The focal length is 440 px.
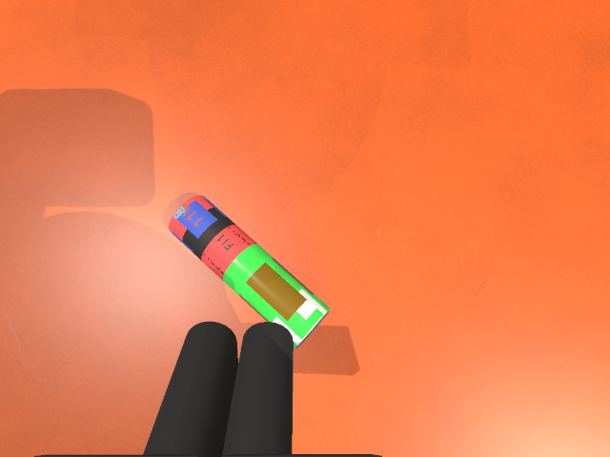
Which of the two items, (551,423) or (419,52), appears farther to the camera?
(419,52)

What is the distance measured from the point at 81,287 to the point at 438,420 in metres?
0.11

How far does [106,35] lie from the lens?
0.503ft

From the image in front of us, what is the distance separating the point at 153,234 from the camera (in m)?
0.14

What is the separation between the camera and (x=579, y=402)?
118 mm

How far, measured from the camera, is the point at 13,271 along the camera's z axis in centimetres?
13.5

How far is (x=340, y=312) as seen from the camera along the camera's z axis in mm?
127

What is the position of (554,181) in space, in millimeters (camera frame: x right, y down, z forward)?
(75, -14, 132)

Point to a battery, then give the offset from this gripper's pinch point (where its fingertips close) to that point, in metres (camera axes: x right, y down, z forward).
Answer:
(248,268), offset (-0.003, -0.014, 0.033)

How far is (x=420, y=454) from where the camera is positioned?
117 mm

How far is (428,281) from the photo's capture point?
12.7 centimetres

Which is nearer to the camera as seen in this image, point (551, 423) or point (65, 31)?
point (551, 423)

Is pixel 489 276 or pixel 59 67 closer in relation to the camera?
pixel 489 276

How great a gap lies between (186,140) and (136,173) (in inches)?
0.75

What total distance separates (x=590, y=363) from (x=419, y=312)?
4.7cm

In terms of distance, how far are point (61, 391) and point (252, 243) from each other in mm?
70

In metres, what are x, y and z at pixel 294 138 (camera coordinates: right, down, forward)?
(-0.004, -0.029, 0.140)

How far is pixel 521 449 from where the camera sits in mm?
116
